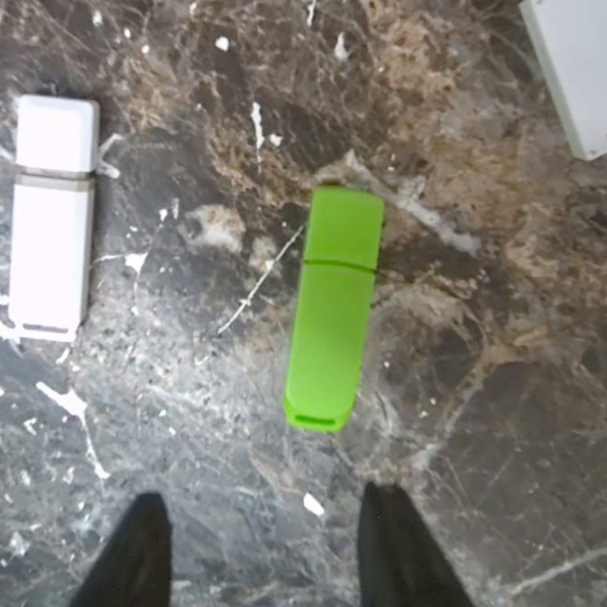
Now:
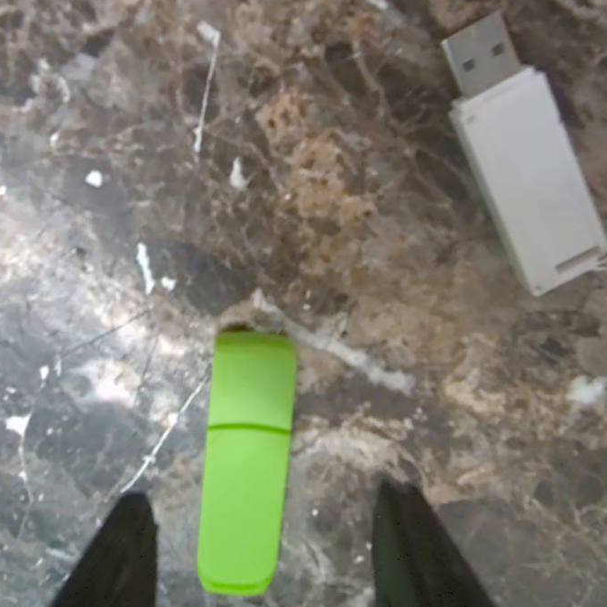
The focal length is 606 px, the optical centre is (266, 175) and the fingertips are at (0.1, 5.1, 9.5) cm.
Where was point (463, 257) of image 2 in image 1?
[526, 132]
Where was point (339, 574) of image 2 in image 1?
[404, 428]
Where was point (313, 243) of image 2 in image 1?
[400, 111]
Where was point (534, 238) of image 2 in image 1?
[587, 109]
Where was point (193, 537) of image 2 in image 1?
[279, 379]
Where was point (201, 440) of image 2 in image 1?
[294, 285]
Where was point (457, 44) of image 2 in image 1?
out of view
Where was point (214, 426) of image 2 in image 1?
[310, 262]
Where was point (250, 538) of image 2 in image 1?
[334, 369]
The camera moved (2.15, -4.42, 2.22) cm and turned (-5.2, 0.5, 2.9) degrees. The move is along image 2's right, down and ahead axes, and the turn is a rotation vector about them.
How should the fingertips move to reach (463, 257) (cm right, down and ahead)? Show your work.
In image 1: (526, 132)
Lens distortion: small
With the camera's turn undone = (526, 132) rotated by (5.2, -0.5, -2.9) degrees = (519, 63)
Parallax in y = 63 − 257 = -194 px
Pixels from centre = 63 − 175 = -112 px
Depth = (focal length × move down − pixels from centre × move ahead) ÷ parallax = (606 × (-4.42) − (-112) × 2.22) ÷ (-194) = (-2678.52 − (-248.64)) ÷ (-194) = -2429.88 ÷ (-194) = 12.5 cm
Right of the camera = (x − centre x) × depth ÷ focal length = (463 − 266) × 12.5 ÷ 606 = 4.1 cm
Down from the camera = (y − centre y) × depth ÷ focal length = (257 − 175) × 12.5 ÷ 606 = 1.7 cm
From the fingertips = (right, down, depth) − fingertips = (4.1, 1.7, 12.5) − (0.1, 5.1, 9.5) = (4.0, -3.4, 3.0) cm
Would the fingertips close on that exact spot? no
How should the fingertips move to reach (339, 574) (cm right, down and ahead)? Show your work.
In image 1: (404, 428)
Lens distortion: small
With the camera's turn undone = (404, 428) rotated by (5.2, -0.5, -2.9) degrees = (405, 358)
Parallax in y = 358 − 574 = -216 px
Pixels from centre = 358 − 175 = 183 px
Depth = (focal length × move down − pixels from centre × move ahead) ÷ parallax = (606 × (-4.42) − 183 × 2.22) ÷ (-216) = (-2678.52 − 406.26) ÷ (-216) = -3084.78 ÷ (-216) = 14.3 cm
Right of the camera ≈ 1.7 cm
Down from the camera ≈ 8.8 cm
From the fingertips = (right, down, depth) − fingertips = (1.7, 8.8, 14.3) − (0.1, 5.1, 9.5) = (1.6, 3.7, 4.8) cm
Would the fingertips close on that exact spot? no
